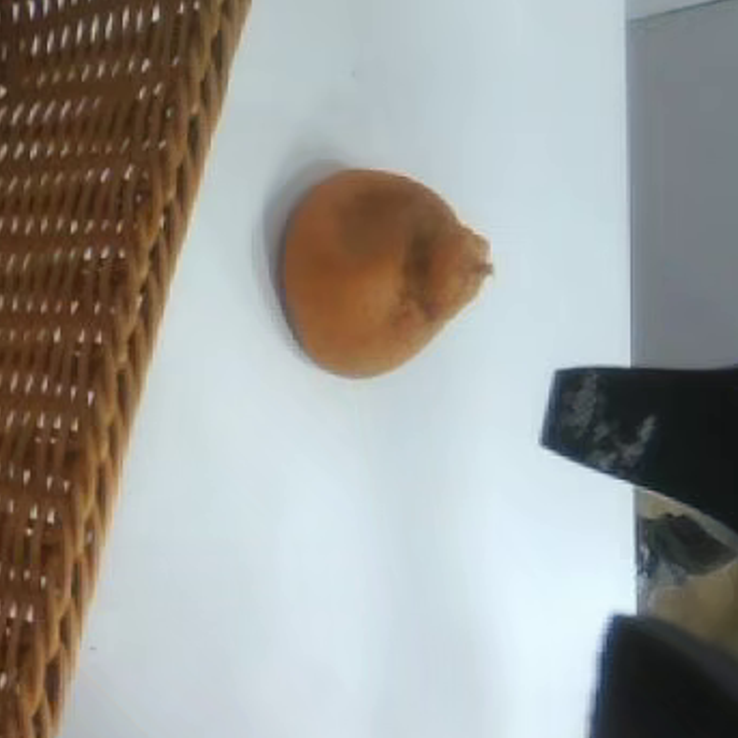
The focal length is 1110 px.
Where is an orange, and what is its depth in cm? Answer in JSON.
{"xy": [373, 272], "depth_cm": 43.7}
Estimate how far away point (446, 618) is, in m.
0.562
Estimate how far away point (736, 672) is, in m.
0.104
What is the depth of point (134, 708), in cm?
41.1
